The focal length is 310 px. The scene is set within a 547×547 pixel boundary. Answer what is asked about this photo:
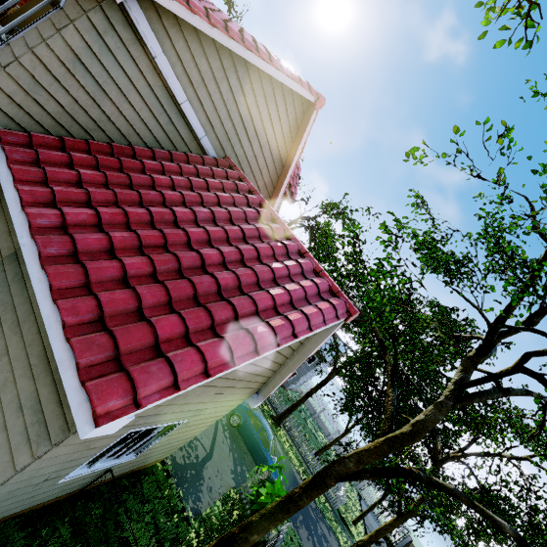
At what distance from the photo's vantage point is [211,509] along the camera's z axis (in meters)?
9.82

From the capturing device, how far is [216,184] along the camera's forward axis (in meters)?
7.09

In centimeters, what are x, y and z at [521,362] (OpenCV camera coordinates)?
(516, 186, 667)

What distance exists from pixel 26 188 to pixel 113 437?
386 centimetres

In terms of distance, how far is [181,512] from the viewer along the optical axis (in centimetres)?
861

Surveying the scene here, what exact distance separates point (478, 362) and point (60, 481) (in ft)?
30.0

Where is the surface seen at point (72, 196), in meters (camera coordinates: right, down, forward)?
(-3.12, -1.21, 4.79)

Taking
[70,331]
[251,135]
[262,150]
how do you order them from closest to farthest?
[70,331]
[251,135]
[262,150]

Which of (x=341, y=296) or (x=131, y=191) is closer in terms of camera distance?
(x=131, y=191)

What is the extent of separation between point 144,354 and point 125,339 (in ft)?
0.95

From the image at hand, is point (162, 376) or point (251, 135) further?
point (251, 135)

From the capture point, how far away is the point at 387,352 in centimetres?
943

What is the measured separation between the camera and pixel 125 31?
16.8 feet

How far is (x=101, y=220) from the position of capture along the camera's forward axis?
187 inches

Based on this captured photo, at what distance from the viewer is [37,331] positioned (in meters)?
4.17

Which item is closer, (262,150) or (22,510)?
(22,510)

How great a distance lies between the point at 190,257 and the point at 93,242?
1393mm

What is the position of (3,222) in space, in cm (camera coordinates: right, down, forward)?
(-443, -84, 503)

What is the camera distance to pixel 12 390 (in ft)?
12.9

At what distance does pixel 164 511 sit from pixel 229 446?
661 cm

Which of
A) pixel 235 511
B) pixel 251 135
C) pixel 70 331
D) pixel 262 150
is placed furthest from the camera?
pixel 235 511

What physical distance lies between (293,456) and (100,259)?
23.7 meters

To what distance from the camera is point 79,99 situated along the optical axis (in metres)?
5.46
